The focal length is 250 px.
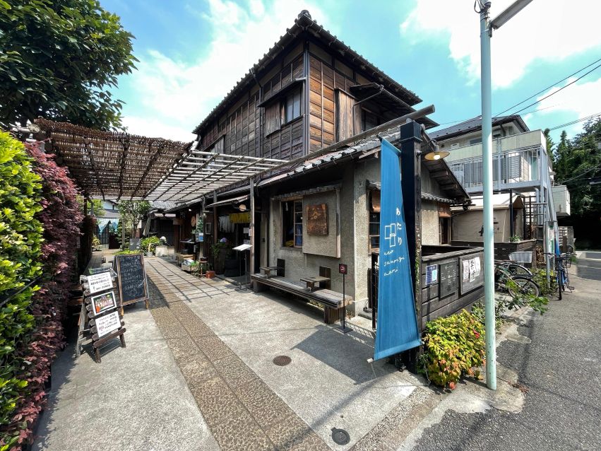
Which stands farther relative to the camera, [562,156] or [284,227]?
[562,156]

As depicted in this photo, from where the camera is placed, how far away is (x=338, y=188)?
20.9 feet

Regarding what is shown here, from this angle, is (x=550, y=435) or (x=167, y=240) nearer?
(x=550, y=435)

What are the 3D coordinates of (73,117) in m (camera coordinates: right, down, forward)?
(-5.38, -2.55, 5.84)

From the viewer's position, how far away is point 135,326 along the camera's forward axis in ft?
18.6

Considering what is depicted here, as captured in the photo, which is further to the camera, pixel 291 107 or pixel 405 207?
pixel 291 107

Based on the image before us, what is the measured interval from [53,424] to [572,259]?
2325 cm

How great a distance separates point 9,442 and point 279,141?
10.5 meters

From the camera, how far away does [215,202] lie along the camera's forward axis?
37.3 feet

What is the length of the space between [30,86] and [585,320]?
43.6 ft

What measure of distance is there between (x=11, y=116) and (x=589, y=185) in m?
43.0

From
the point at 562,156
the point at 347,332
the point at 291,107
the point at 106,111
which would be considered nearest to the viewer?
the point at 347,332

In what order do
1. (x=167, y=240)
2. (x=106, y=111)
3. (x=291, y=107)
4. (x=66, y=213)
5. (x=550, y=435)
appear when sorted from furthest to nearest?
(x=167, y=240) → (x=291, y=107) → (x=106, y=111) → (x=66, y=213) → (x=550, y=435)

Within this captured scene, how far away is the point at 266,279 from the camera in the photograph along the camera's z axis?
25.8 feet

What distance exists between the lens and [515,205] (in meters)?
11.2

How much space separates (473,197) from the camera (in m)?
12.8

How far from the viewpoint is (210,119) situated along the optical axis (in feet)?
54.9

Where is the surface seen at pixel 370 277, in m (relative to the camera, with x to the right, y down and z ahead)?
(1.77, 1.31, 6.28)

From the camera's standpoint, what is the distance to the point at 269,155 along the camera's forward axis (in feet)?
37.5

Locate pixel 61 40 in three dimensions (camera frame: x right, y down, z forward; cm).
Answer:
(-472, -365, 487)

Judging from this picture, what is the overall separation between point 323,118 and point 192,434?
404 inches

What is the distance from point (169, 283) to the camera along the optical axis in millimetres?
9758

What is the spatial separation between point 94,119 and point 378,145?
273 inches
